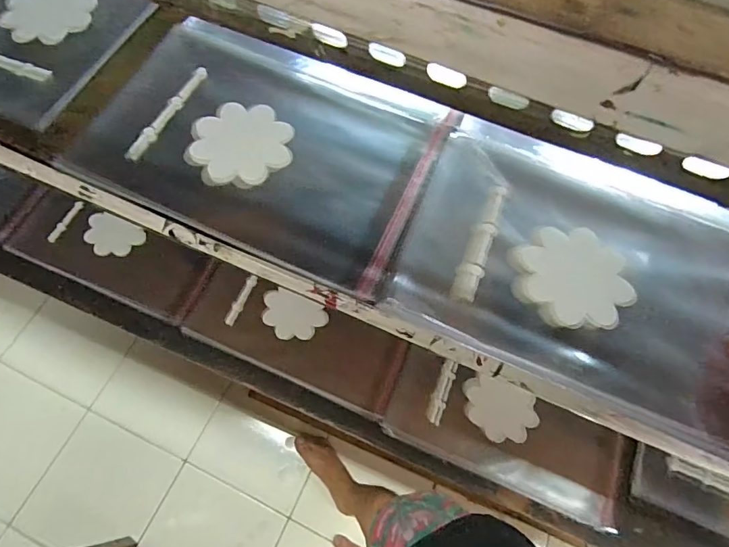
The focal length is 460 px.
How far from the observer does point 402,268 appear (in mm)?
482

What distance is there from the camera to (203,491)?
115.9 centimetres

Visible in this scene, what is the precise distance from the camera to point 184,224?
18.93 inches

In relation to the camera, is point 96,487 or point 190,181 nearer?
point 190,181

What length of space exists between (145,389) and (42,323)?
42.5 cm

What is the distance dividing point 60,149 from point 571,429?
2.826 ft

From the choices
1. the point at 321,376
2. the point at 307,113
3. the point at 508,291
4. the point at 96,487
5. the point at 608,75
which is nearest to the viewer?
the point at 608,75

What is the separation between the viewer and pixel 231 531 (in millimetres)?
1119

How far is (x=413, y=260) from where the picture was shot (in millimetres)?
489

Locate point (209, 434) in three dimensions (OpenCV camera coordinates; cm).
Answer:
(-41.0, 42.4, 120.2)

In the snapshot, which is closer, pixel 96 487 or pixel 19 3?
pixel 19 3

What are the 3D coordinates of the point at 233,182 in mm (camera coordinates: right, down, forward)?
(-147, -102, 512)

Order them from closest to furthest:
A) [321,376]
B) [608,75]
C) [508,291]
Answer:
[608,75] → [508,291] → [321,376]

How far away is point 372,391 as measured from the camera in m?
0.810

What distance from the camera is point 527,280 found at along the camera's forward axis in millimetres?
488

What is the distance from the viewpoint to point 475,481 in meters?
0.783

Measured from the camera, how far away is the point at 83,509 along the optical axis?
1101 mm

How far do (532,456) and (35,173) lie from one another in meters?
0.837

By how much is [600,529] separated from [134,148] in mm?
856

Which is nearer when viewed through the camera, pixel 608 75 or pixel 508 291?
pixel 608 75

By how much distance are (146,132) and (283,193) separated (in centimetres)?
18.4

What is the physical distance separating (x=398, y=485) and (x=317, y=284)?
33.03 inches

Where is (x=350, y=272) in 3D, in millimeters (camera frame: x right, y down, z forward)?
(-15, -1, 473)
